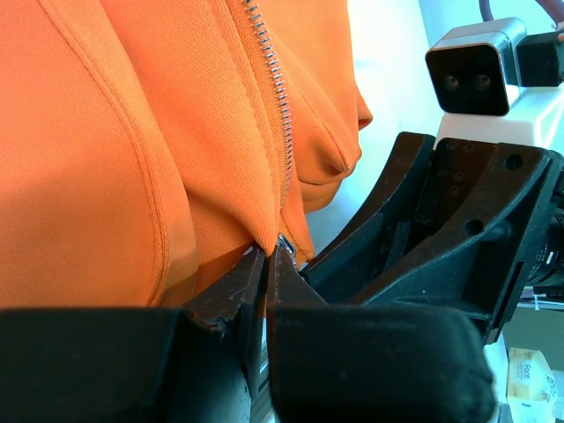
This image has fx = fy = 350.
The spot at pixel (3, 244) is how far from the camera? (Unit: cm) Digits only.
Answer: 9.7
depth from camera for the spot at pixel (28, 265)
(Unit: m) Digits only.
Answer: 0.100
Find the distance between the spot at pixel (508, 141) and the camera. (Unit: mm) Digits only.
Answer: 177
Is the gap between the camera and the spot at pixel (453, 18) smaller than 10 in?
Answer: No
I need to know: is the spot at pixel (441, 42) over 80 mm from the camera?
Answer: Yes
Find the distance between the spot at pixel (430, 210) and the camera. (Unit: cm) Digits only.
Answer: 19.2
